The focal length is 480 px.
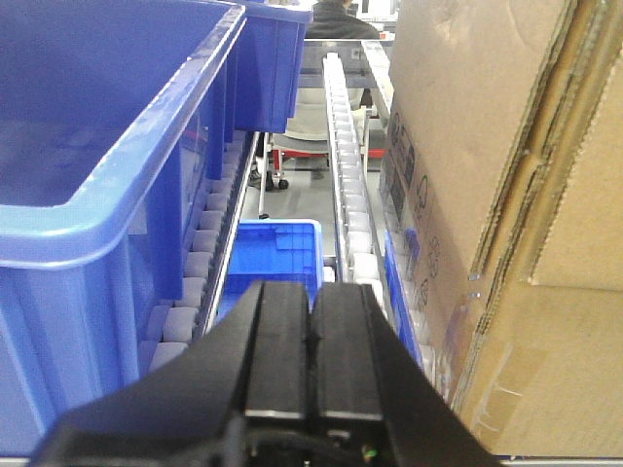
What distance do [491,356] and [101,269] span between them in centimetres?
19.0

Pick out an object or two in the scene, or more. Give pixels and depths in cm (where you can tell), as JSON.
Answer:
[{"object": "wheeled chair", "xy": [302, 143]}, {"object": "large blue bin", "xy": [98, 195], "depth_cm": 16.8}]

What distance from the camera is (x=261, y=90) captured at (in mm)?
620

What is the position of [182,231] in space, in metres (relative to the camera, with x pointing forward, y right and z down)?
(0.333, -0.082, 0.013)

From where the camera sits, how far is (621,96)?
152 millimetres

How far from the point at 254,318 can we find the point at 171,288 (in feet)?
0.86

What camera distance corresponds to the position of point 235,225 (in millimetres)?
519

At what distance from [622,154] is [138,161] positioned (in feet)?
0.57

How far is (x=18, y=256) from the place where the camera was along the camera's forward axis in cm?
15.0

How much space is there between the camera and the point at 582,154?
0.577 ft

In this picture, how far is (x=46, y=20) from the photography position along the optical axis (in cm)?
52.4

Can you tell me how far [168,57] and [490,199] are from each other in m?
0.43

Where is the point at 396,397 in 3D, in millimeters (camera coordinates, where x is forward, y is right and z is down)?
(75, 15, 29)

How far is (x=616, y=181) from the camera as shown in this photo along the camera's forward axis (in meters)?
0.17

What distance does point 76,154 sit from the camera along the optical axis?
0.53 metres

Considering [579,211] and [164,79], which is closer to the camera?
[579,211]

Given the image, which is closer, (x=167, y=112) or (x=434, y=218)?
(x=167, y=112)
